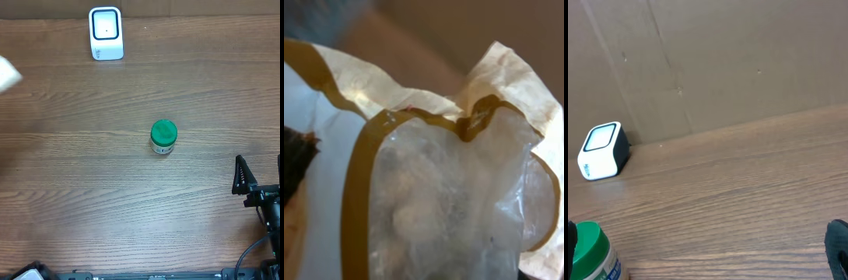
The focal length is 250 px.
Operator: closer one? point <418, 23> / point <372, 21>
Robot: point <372, 21>
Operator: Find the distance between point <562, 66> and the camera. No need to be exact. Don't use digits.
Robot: fifty-three centimetres
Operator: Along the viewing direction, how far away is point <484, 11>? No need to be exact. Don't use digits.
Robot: fifty-two centimetres
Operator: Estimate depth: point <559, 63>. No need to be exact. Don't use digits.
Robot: fifty-two centimetres
